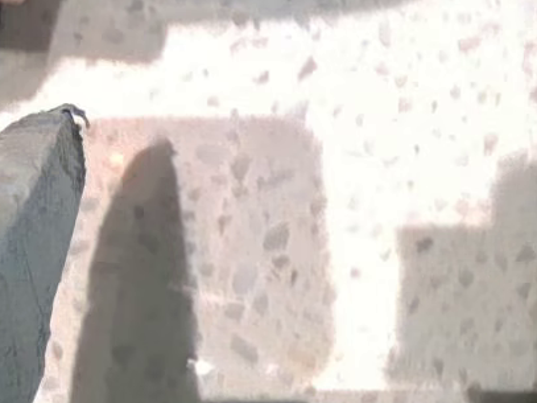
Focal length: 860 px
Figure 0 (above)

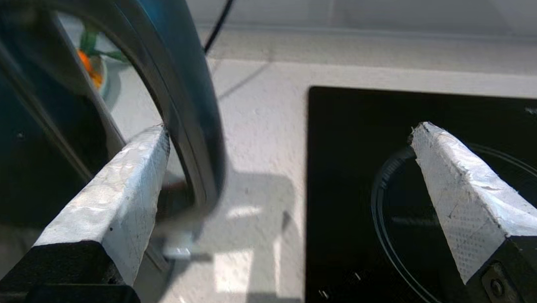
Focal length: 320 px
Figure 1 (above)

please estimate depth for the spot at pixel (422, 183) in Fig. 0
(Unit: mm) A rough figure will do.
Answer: 153 millimetres.
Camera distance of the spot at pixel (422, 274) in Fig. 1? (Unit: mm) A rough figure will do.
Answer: 259 millimetres.
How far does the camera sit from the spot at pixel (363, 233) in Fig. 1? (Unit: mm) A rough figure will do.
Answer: 281 millimetres.
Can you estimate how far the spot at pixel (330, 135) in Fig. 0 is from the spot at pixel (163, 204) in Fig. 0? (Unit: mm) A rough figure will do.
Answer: 33 millimetres.
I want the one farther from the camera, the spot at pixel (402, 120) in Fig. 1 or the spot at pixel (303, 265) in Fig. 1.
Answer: The spot at pixel (402, 120) in Fig. 1.
